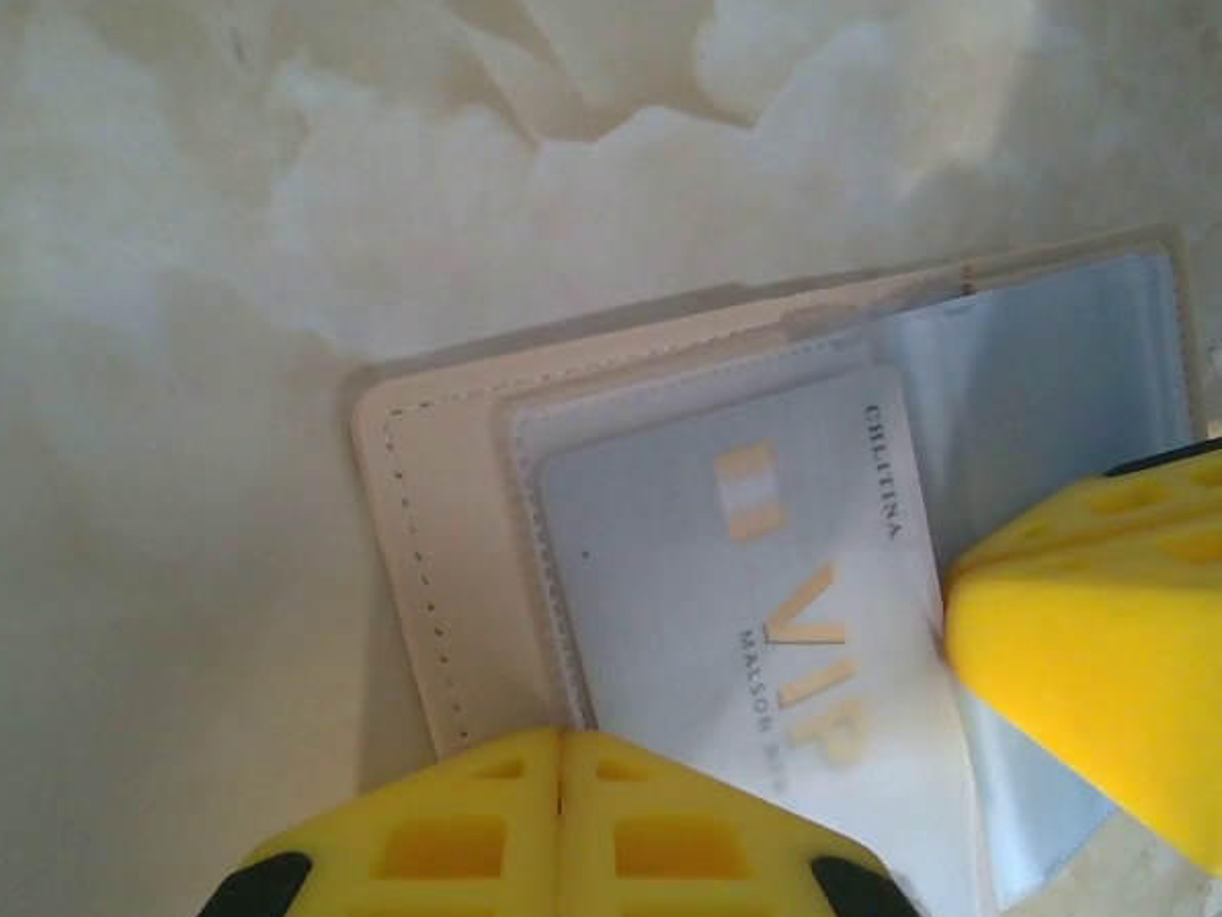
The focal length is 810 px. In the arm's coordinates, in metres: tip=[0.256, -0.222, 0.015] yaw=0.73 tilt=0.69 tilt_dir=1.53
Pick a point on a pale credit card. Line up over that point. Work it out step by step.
Pale credit card: pixel (730, 595)
Going straight down, the gripper lands at: (542, 761)
Gap right in the image ≈ 0.022 m
Gap up in the image ≈ 0.019 m
Image right, in the arm's axes = (cos(yaw), sin(yaw)) = (cos(0.73), sin(0.73)) = (0.745, 0.667)
Image up, in the arm's axes = (-sin(yaw), cos(yaw)) = (-0.667, 0.745)
Move = gap right × image right + gap up × image up = 0.022 × (0.745, 0.667) + 0.019 × (-0.667, 0.745) = (0.004, 0.029) m
Goal = tip + move = (0.256, -0.222) + (0.004, 0.029) = (0.260, -0.193) m
Length of the move = √(0.004² + 0.029²) = 0.029 m
Already lined up (within 0.02 m)? 0.029 ≥ 0.02, so no
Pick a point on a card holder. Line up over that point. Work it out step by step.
Card holder: pixel (452, 530)
Going straight down, the gripper lands at: (542, 761)
Gap right in the image ≈ -0.012 m
Gap up in the image ≈ 0.028 m
Image right, in the arm's axes = (cos(yaw), sin(yaw)) = (cos(0.73), sin(0.73)) = (0.745, 0.667)
Image up, in the arm's axes = (-sin(yaw), cos(yaw)) = (-0.667, 0.745)
Move = gap right × image right + gap up × image up = -0.012 × (0.745, 0.667) + 0.028 × (-0.667, 0.745) = (-0.028, 0.013) m
Goal = tip + move = (0.256, -0.222) + (-0.028, 0.013) = (0.228, -0.209) m
Length of the move = √((-0.028)² + 0.013²) = 0.031 m
Already lined up (within 0.02 m)? 0.031 ≥ 0.02, so no
